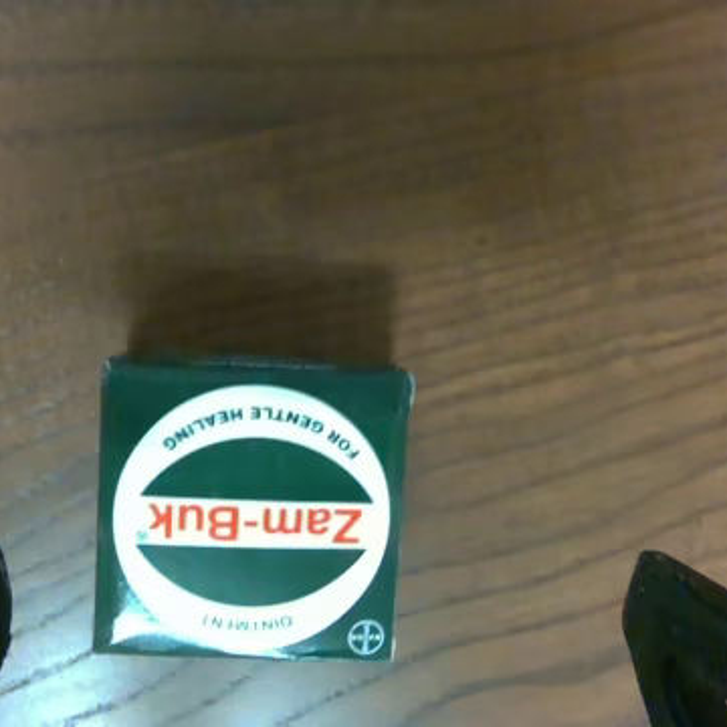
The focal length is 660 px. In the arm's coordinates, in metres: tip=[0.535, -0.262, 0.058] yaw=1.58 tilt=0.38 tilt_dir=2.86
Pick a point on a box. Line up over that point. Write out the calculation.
Box: pixel (255, 511)
Spot straight below the gripper: (294, 522)
Error right in the image ≈ -0.008 m
Error up in the image ≈ 0.002 m
Image right, in the arm's axes = (cos(yaw), sin(yaw)) = (cos(1.58), sin(1.58)) = (-0.009, 1.000)
Image up, in the arm's axes = (-sin(yaw), cos(yaw)) = (-1.000, -0.009)
Move = error right * image right + error up * image up = -0.008 * (-0.009, 1.000) + 0.002 * (-1.000, -0.009) = (-0.002, -0.008) m
Target = tip + move = (0.535, -0.262) + (-0.002, -0.008) = (0.533, -0.270) m
Length of the move = sqrt((-0.002)^2 + (-0.008)^2) = 0.008 m
Lined up already (within 0.02 m)? 0.008 < 0.02, so yes
